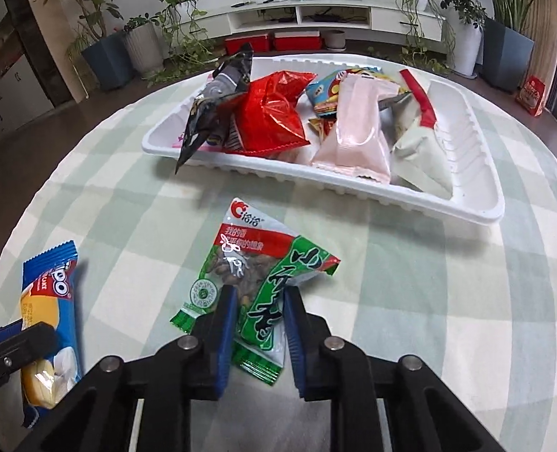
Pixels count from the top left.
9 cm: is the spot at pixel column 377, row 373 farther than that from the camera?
No
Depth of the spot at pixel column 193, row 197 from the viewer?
18.8 cm
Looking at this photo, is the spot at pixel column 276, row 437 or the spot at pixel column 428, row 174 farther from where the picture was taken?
The spot at pixel column 428, row 174
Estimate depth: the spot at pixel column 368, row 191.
13.6 cm
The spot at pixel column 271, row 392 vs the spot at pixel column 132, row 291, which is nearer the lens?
The spot at pixel column 271, row 392
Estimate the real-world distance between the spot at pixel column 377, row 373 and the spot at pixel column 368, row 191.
9.5 cm
